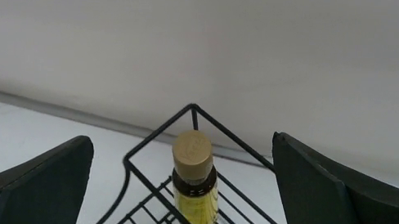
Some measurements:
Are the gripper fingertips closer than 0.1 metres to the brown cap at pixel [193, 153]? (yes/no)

Yes.

